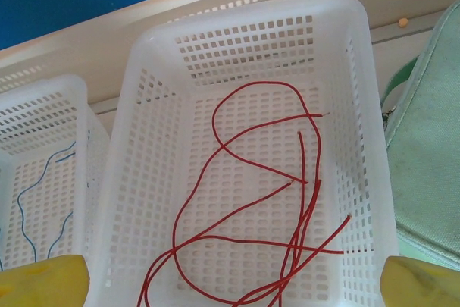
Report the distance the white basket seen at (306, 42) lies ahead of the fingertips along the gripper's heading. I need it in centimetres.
Around 30.5 centimetres to go.

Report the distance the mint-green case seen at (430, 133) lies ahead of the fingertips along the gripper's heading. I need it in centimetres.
Around 16.9 centimetres to go.

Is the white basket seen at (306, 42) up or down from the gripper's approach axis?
You'd move up.

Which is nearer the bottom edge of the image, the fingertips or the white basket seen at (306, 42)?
The fingertips are closer to the bottom edge than the white basket seen at (306, 42).

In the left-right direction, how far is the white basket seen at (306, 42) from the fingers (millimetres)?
84 millimetres to the right or so.

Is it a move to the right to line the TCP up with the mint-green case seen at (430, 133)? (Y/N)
Y

